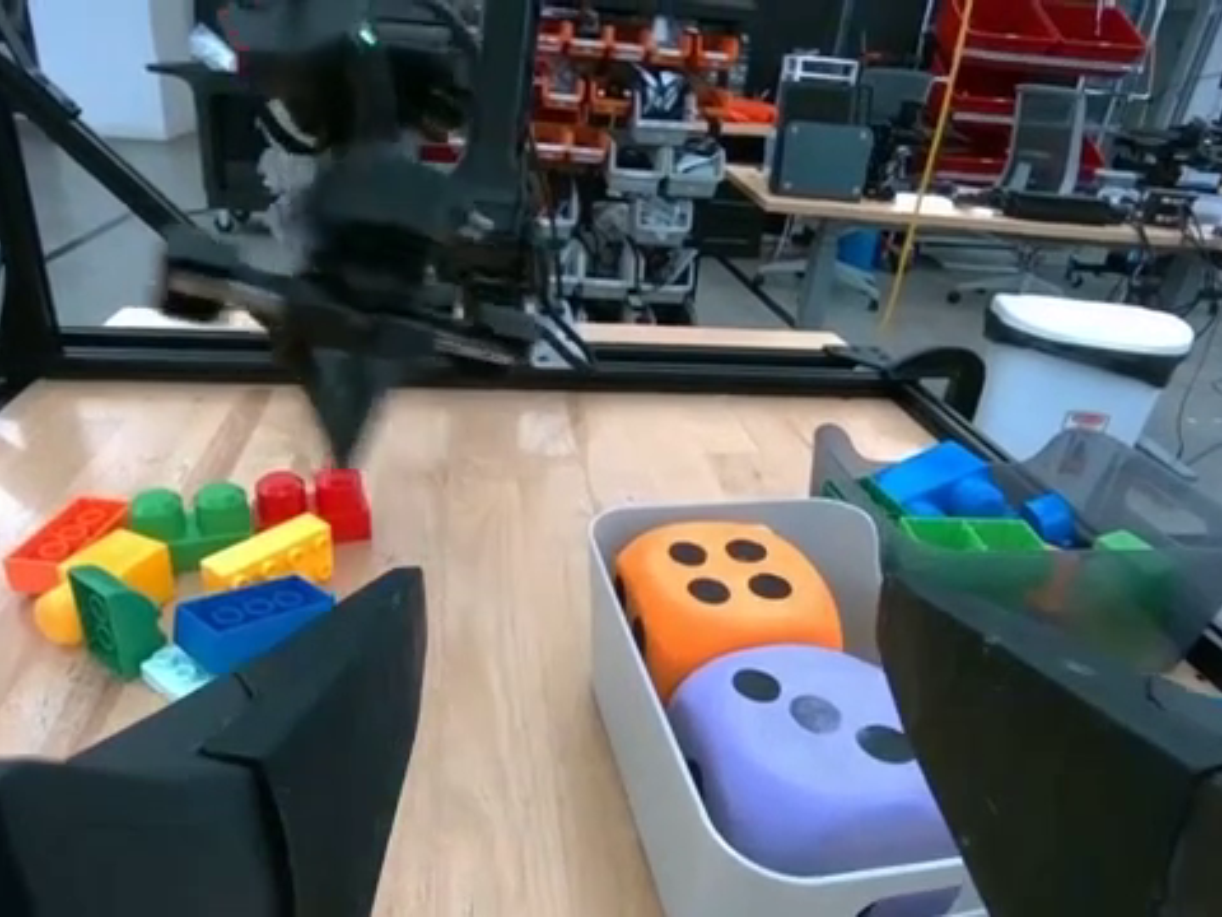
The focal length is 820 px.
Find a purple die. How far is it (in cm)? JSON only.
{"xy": [787, 727], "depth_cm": 25.9}
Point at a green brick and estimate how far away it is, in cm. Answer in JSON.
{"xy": [126, 638], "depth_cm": 36.2}
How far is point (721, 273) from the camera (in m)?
3.873
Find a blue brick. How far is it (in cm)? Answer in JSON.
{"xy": [232, 625], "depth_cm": 36.2}
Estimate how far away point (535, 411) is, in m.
0.663
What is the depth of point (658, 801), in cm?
28.1
